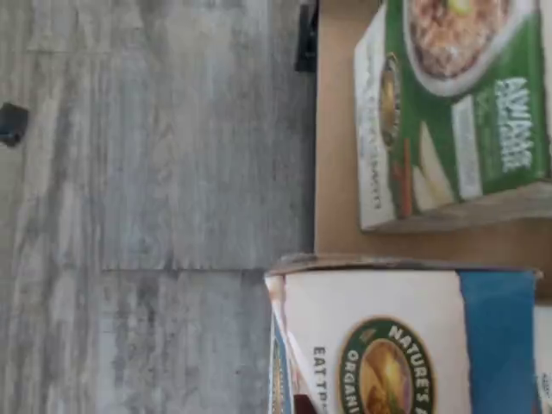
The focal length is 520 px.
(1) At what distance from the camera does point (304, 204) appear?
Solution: 43.3 cm
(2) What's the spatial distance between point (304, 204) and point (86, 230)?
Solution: 17.7 cm
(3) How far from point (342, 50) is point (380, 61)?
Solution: 8.2 cm
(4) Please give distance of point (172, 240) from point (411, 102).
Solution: 24.2 cm
